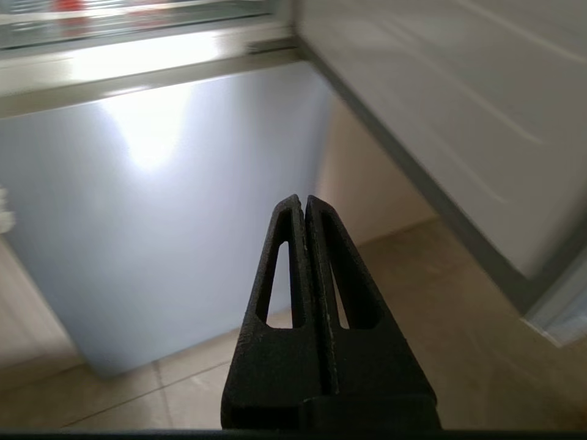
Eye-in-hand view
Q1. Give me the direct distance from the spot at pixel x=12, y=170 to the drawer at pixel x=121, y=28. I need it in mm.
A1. They're about 274 millimeters apart.

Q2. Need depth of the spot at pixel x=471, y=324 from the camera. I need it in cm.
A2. 125.4 centimeters from the camera.

